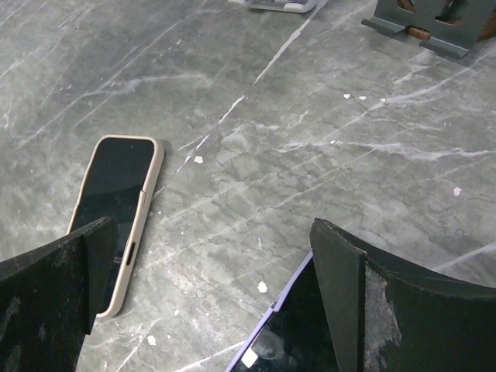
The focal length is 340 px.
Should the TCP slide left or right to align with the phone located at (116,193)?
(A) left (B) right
(A)
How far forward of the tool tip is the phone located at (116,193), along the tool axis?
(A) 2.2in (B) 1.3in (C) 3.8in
(C)
